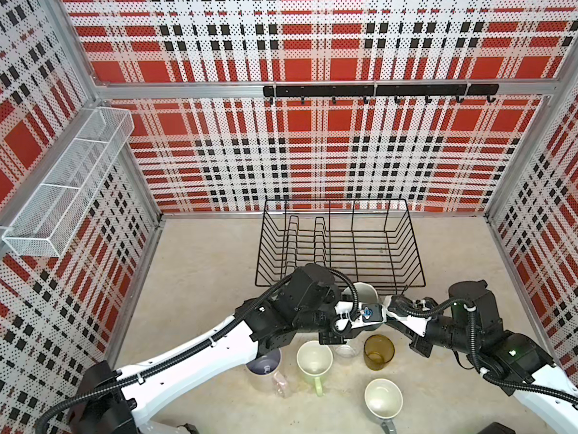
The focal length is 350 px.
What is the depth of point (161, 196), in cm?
122.4
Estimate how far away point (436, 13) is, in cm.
79.7
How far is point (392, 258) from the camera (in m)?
1.097
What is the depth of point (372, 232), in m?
1.191
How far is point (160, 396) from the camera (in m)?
0.433
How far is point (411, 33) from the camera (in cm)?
82.8
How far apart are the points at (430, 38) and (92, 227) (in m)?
0.962
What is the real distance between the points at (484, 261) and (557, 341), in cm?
28.7
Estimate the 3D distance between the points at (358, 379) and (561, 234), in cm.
65.9
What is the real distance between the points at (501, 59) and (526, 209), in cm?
45.3
